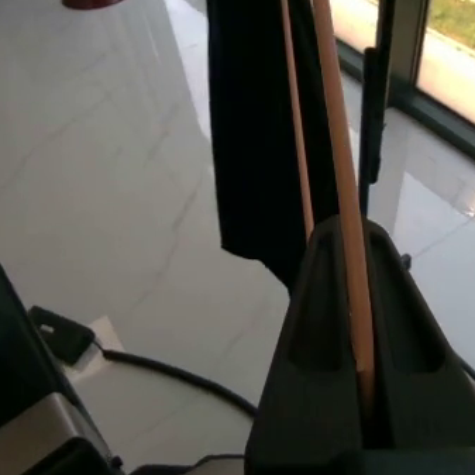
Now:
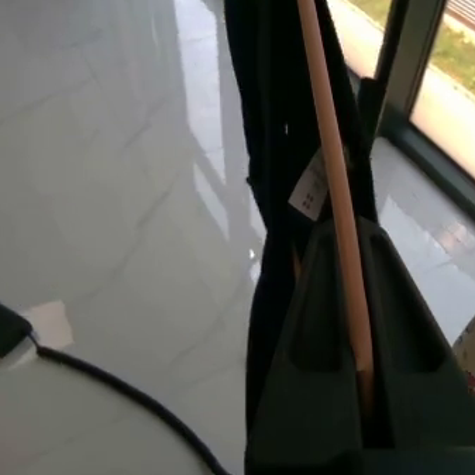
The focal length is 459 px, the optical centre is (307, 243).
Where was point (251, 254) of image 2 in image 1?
hidden
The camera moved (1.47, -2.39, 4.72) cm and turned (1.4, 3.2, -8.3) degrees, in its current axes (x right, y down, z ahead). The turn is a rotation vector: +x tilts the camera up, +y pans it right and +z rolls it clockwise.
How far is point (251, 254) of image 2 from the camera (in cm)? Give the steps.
Match in image 1: hidden, so can't triangulate
Depth: about 111.5 cm
